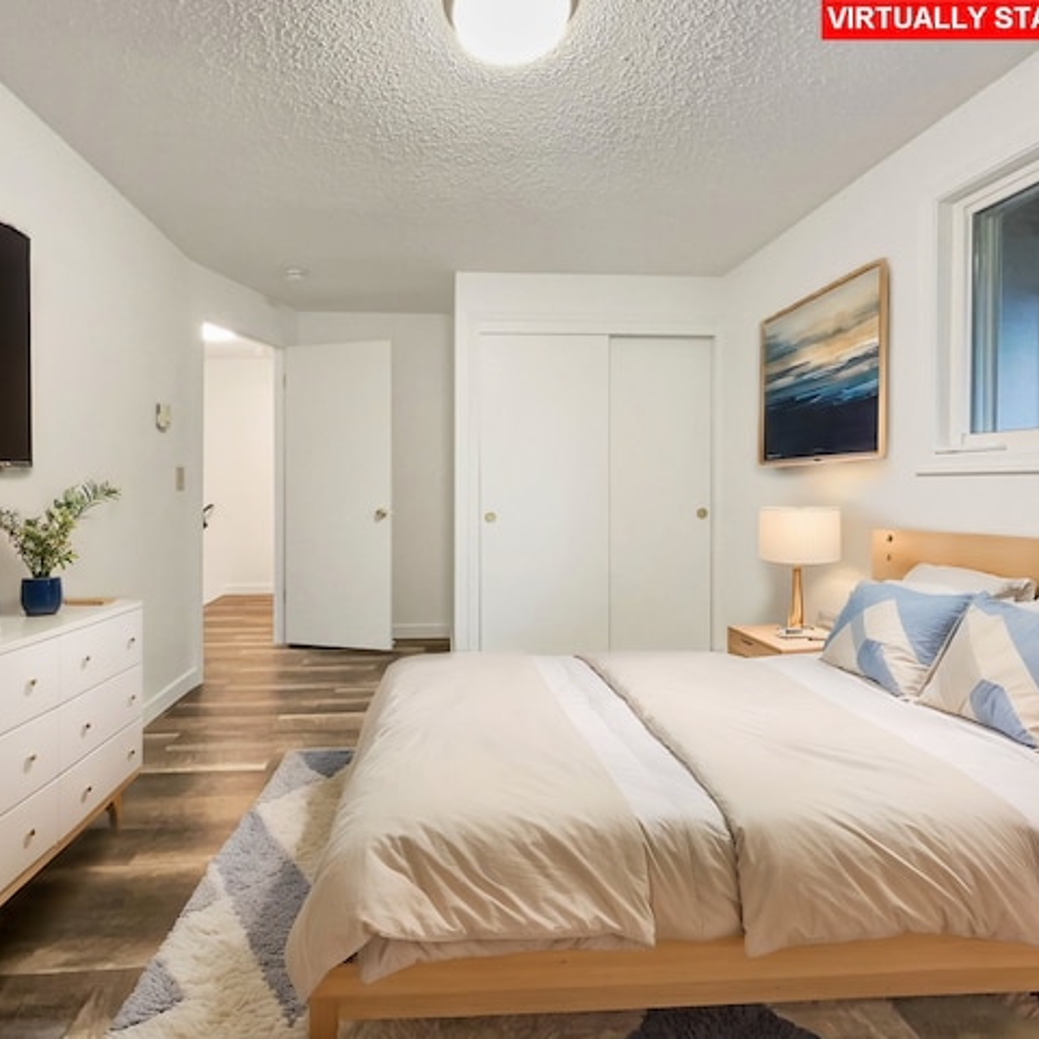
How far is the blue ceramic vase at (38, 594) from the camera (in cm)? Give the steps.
Endpoints: (20, 596), (63, 596)
Physical size ≈ 12.9 cm
Size in pixels = 63 - 20 = 43 px
Focal length ≈ 650 px
Distance from the camera = focal length × physical size / size in pixels = 650 × 12.9 / 43 = 195.0 cm
